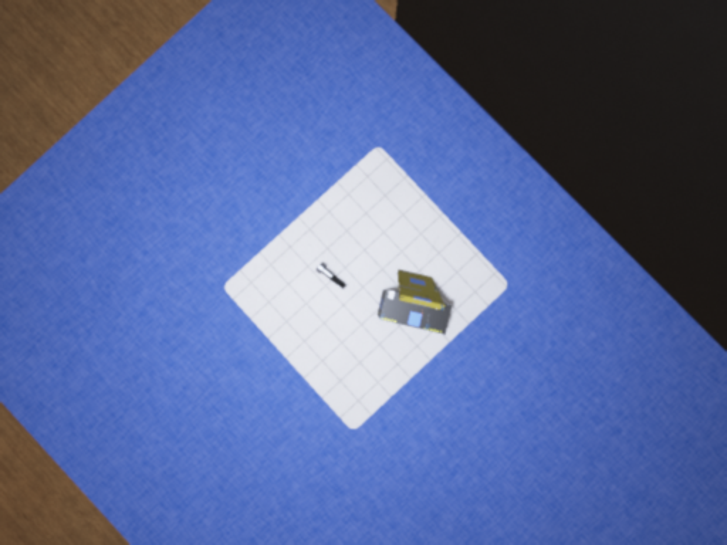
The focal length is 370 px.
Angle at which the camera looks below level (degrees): 87
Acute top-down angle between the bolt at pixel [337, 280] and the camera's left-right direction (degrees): 39
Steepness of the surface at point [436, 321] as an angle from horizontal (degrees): 0
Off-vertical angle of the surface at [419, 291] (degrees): 17
